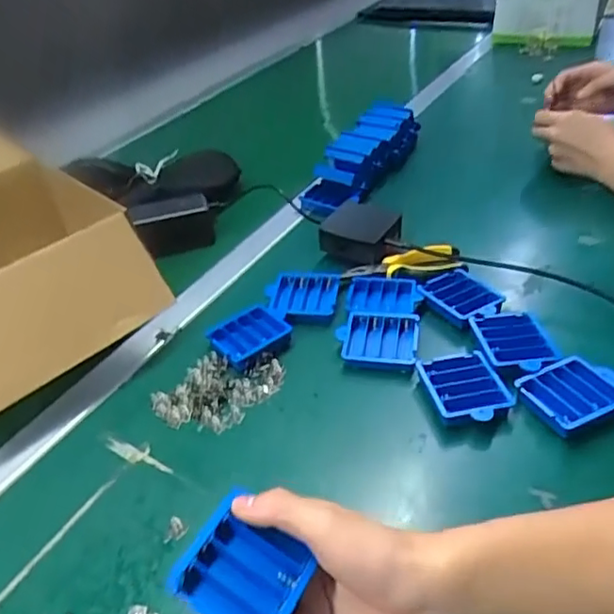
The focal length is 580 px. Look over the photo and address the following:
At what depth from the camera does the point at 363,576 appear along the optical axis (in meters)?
0.327

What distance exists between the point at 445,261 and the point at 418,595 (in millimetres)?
397

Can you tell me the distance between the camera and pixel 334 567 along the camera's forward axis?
330mm

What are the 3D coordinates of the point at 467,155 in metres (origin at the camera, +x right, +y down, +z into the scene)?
(0.313, -0.295, 1.131)

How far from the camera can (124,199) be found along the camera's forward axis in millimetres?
889

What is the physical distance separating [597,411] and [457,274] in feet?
0.702

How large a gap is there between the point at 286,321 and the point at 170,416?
0.150 m

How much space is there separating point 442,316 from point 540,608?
301 mm

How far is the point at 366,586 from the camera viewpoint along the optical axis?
32.7 cm

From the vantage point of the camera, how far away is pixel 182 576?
1.056 feet

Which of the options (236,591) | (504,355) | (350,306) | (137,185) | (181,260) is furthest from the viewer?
(137,185)

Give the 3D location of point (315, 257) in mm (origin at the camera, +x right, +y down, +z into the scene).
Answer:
(10, -59, 694)

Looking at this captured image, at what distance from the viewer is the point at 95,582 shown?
42.4 centimetres

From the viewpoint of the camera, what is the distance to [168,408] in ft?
1.773

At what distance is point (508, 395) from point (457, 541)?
192mm

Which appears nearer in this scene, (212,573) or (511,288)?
(212,573)

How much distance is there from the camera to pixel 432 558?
0.332 m

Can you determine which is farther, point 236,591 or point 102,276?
point 102,276

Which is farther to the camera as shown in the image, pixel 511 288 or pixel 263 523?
pixel 511 288

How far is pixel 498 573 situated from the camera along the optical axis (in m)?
0.333

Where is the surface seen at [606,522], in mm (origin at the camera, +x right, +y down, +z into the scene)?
(182, 130, 358)

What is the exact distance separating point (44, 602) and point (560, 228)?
691mm

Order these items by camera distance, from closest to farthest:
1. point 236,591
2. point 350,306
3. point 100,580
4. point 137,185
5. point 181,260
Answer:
1. point 236,591
2. point 100,580
3. point 350,306
4. point 181,260
5. point 137,185
